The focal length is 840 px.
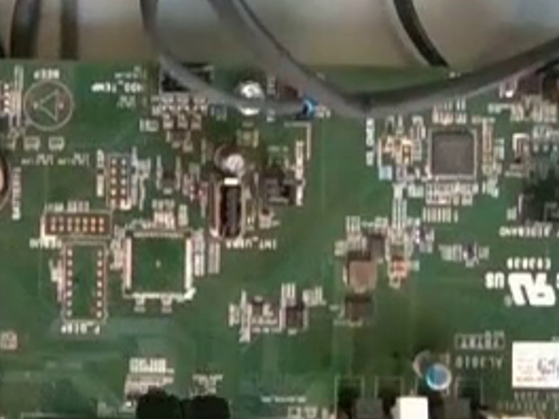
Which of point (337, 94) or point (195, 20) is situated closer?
point (337, 94)

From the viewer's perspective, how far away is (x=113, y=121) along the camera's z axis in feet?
0.678

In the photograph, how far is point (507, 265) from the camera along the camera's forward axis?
0.227 metres

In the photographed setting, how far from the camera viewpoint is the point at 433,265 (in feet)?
0.735

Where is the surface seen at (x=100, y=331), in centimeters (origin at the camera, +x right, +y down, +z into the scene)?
(-4.5, 3.0, 21.1)

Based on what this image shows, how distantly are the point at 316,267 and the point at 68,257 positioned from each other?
0.062 metres

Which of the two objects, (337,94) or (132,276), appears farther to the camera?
(132,276)

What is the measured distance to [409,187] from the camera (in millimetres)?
221

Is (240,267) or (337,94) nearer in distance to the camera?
(337,94)

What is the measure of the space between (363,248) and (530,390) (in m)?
0.056

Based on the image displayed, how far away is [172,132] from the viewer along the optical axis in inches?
8.24

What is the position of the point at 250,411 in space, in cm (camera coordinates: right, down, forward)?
(-0.8, 5.0, 22.0)

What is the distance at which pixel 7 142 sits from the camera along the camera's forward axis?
20.3 cm

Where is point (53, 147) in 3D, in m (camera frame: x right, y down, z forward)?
(-0.056, -0.015, 0.205)

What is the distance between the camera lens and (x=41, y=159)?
20.4 cm

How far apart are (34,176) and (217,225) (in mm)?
47

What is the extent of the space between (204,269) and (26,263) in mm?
45

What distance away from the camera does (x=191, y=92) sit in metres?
0.209

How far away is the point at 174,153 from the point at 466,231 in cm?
7.6

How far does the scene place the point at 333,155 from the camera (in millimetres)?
217
